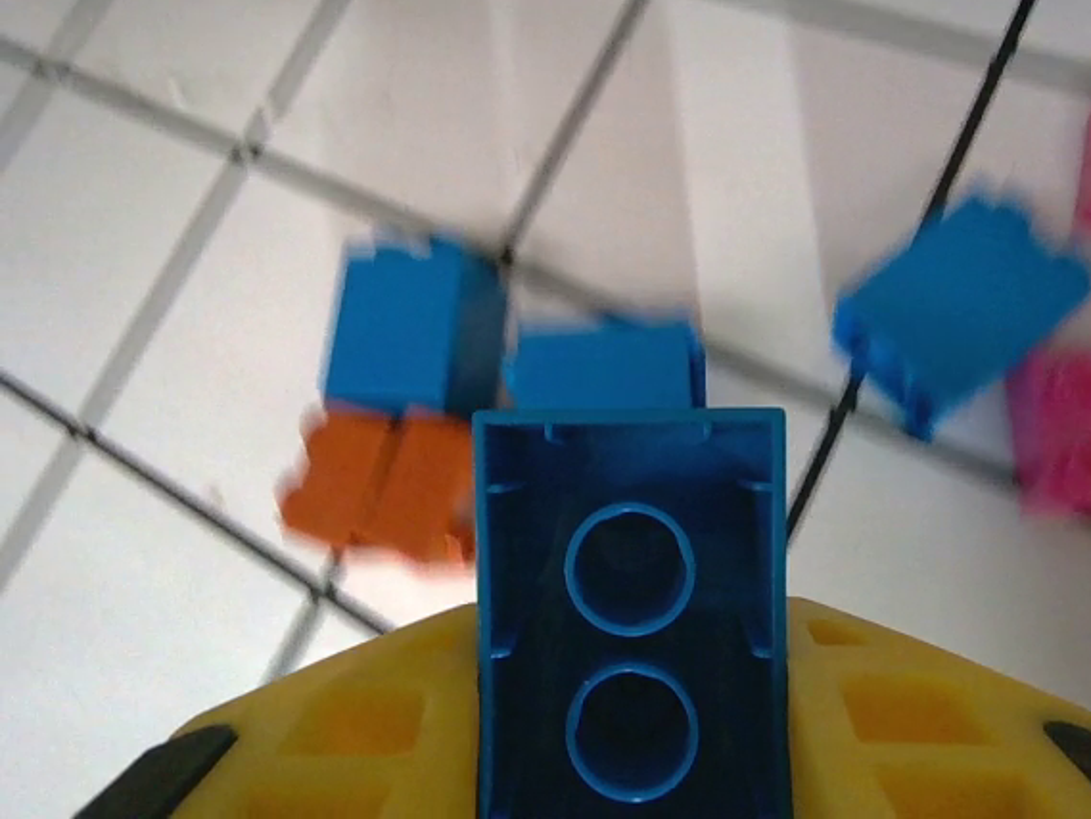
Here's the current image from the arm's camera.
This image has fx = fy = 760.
- With two side-by-side cameras at this spot, which would have the bigger pixel offset between views: the blue lego brick at pixel [633, 645] or the orange brick at pixel [326, 507]?
(A) the blue lego brick (B) the orange brick
- A
- Pick the item nearer the photo's left edge: the orange brick at pixel [326, 507] or the blue lego brick at pixel [633, 645]?
(A) the blue lego brick (B) the orange brick
- B
- If you average the pixel positions of the orange brick at pixel [326, 507] and the blue lego brick at pixel [633, 645], is the result to the left or right of the blue lego brick at pixel [633, 645]?
(A) left (B) right
- A
- First claim: the orange brick at pixel [326, 507] is closer to the camera than the blue lego brick at pixel [633, 645]. Second claim: the blue lego brick at pixel [633, 645] is closer to the camera than the orange brick at pixel [326, 507]. Which should be rejected, the first claim or the second claim?
(A) the second claim (B) the first claim
- B
